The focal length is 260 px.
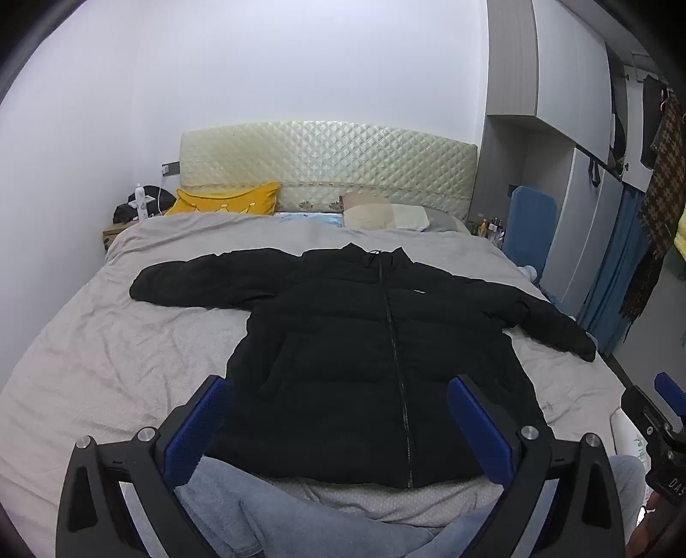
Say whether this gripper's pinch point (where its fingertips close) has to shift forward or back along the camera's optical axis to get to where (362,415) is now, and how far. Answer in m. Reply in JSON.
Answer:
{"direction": "forward", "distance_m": 0.205}

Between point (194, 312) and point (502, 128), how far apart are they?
180.0 cm

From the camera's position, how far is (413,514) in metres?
0.249

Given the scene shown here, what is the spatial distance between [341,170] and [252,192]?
484mm

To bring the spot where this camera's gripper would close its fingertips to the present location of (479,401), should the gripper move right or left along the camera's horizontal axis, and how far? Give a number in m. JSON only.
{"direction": "right", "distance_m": 0.054}

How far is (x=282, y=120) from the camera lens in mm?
1182

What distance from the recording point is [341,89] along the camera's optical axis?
3.611 feet

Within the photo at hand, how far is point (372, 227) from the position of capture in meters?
1.120

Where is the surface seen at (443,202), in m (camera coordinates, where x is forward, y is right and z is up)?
(1.376, 0.605, 0.562)

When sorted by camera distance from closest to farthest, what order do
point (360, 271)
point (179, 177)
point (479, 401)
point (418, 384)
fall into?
point (479, 401) → point (418, 384) → point (360, 271) → point (179, 177)

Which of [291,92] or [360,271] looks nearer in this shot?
[360,271]

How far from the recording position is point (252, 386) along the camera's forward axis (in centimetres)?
36.7

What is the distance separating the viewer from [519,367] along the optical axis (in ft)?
1.374

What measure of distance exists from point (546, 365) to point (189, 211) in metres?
1.553

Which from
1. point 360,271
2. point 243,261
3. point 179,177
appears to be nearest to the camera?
point 243,261

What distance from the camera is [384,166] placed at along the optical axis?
1.277m

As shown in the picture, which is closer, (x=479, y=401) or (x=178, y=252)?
(x=479, y=401)

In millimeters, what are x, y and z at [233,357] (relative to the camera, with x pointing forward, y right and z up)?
(405, -177, -97)

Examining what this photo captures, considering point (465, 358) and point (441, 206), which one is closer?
point (465, 358)

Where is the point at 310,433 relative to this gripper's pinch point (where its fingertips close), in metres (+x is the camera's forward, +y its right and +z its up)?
(0.178, -0.038, -0.139)

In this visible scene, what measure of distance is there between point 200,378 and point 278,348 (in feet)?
0.532

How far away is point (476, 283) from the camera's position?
691 millimetres

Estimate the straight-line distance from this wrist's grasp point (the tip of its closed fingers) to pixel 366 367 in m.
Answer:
0.299

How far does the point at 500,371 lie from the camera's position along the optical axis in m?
0.425

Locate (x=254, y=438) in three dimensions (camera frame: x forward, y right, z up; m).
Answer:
(0.291, -0.110, -0.179)

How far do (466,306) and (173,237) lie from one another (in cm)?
109.9

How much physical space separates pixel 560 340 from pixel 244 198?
141.9 cm
